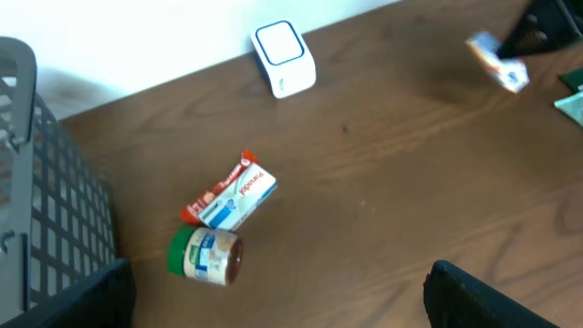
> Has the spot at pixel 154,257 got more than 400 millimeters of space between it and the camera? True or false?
True
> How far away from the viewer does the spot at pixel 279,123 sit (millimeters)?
Roughly 634 millimeters from the viewpoint.
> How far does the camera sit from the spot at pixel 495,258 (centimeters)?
Close to 49.2 centimeters.
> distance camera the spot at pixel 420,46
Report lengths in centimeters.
Close to 72.0 centimeters.
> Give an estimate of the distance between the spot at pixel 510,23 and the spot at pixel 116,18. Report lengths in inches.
About 30.6 inches, straight-line.
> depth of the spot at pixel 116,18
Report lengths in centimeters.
56.8 centimeters or so.
